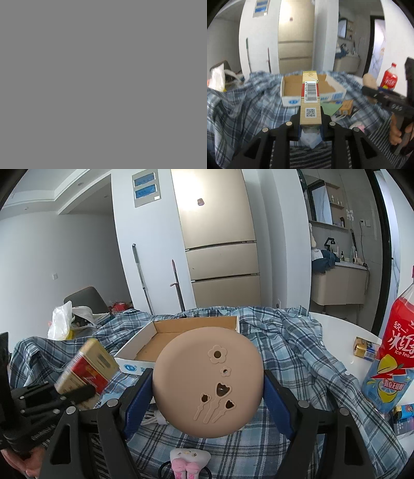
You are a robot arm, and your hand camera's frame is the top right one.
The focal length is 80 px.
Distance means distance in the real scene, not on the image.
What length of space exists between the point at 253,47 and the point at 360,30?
104.70 inches

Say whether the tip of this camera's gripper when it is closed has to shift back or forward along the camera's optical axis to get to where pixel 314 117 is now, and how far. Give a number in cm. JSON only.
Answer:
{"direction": "back", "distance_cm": 5.1}

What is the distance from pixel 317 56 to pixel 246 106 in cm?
158.7

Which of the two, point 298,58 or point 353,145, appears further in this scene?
point 298,58

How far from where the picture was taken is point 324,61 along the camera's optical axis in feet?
4.536

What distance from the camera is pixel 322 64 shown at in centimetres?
143.2

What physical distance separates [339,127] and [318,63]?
160.7 cm

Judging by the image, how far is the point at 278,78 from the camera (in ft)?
1.398

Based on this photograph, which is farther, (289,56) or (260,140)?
(289,56)

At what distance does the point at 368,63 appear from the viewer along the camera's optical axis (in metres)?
1.562

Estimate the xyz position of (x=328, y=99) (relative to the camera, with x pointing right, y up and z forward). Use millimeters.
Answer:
(68, -43, 292)

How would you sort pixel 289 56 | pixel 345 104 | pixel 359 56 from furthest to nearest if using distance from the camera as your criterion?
pixel 359 56 → pixel 289 56 → pixel 345 104

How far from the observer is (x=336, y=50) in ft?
4.490

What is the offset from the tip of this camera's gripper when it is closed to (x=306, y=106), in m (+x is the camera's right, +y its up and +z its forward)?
(-0.005, 0.014, -0.042)

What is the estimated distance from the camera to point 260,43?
116.3 cm

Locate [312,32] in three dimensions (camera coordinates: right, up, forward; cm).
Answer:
(3.1, 82.3, 97.2)

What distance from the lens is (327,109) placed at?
0.698ft

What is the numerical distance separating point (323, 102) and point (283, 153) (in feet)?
0.852

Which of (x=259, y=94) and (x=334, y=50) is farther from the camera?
(x=334, y=50)

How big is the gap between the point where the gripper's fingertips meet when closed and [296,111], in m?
0.127

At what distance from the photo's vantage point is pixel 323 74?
1.456 feet

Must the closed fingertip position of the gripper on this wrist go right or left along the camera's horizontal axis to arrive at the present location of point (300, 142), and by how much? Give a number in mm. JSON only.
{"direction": "left", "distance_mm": 25}

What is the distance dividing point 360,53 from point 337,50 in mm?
923

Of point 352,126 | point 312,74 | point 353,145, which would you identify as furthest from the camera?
point 352,126

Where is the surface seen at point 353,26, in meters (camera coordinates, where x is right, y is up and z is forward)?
(1.220, 1.740, 1.488)

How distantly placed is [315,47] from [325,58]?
0.440 m

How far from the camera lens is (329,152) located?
4.52 inches
